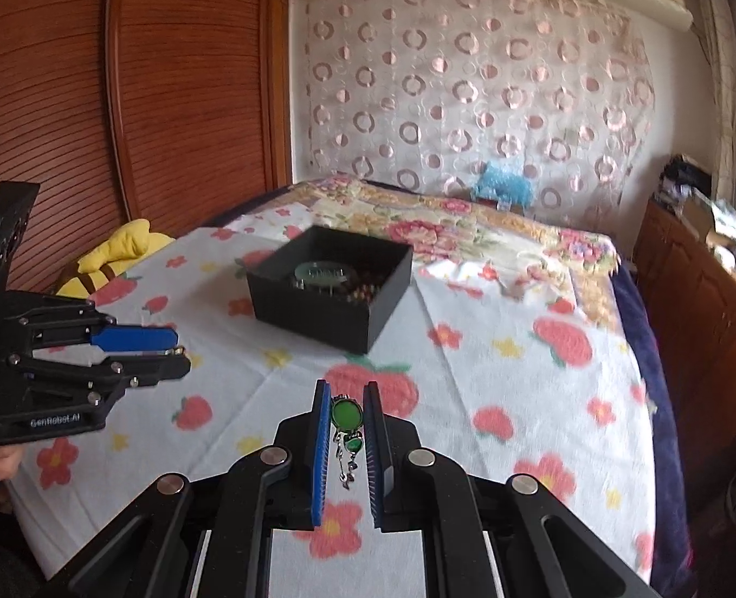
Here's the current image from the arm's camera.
Q: depth of the point at (573, 264)
Report lengths in centimeters. No need to be exact. Format: JSON
A: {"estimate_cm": 107}
Q: Is it the point at (111, 436) or the point at (279, 555) that's farther from the camera? Format: JSON
A: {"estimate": "point at (111, 436)"}
Q: Say how far the point at (279, 555) is from the point at (336, 351). Report lengths in centimeters. No need to be exact. Format: JSON
A: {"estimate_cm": 18}
Q: Identify whichever of the point at (385, 118) and the point at (162, 160) lies farther from the camera. Format: JSON
A: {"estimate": "point at (385, 118)"}
